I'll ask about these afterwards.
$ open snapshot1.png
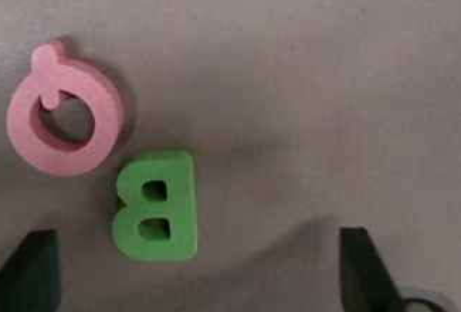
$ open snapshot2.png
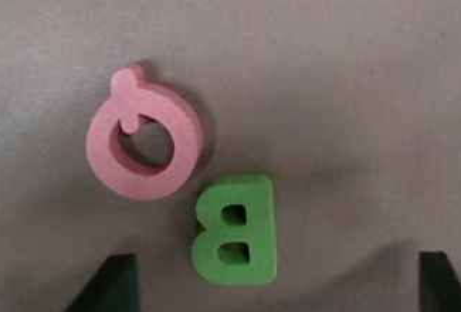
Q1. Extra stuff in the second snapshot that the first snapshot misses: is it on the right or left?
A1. Left

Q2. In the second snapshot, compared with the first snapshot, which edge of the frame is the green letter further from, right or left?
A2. Left

